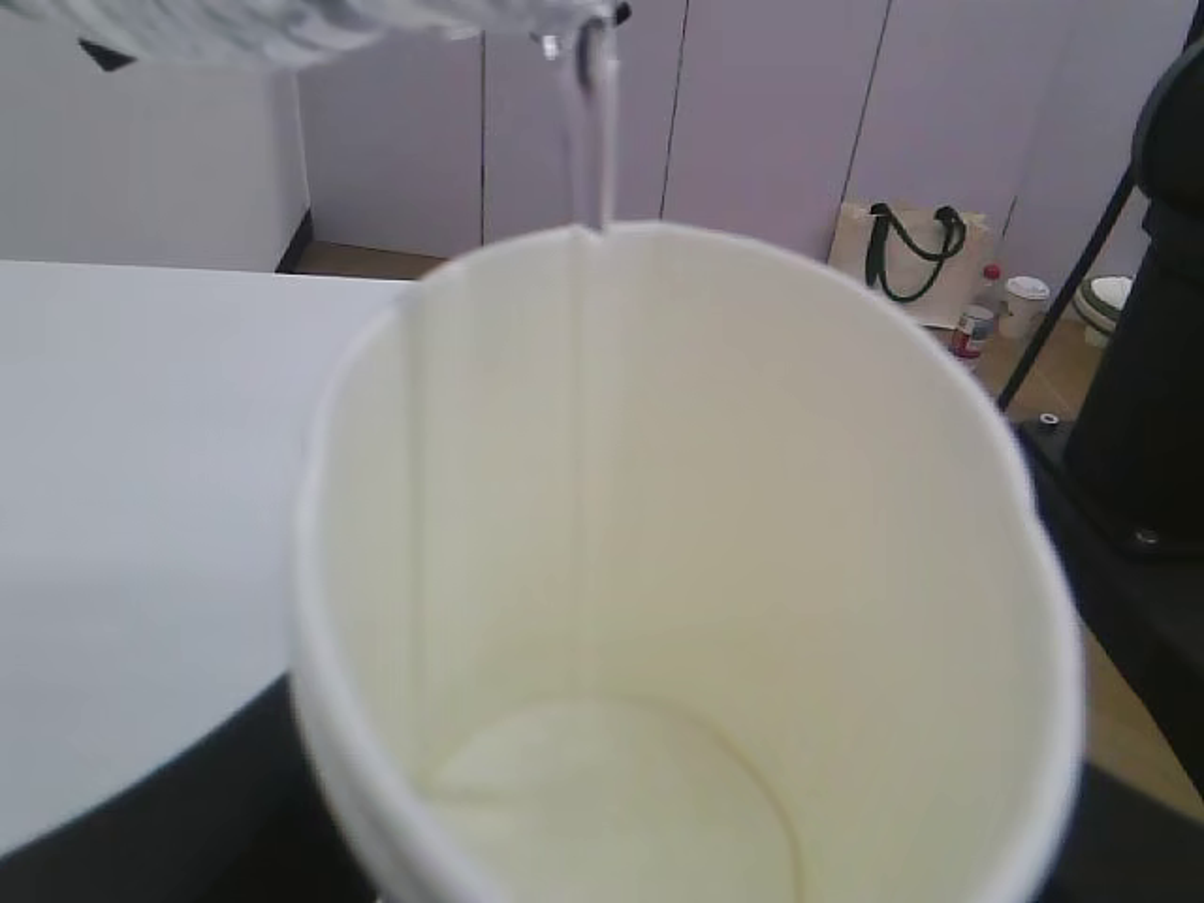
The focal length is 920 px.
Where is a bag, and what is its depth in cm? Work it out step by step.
Location: (922, 258)
Endpoints: (835, 241), (979, 276)
Size in the image = √((979 - 835)² + (276 - 241)²) = 148 px
Physical size ≈ 36.4 cm
Depth = focal length · physical size / size in the image = 920 · 36.4 / 148 = 226.3 cm
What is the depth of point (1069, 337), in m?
2.220
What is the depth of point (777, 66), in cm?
192.3
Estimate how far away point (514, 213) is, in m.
2.057
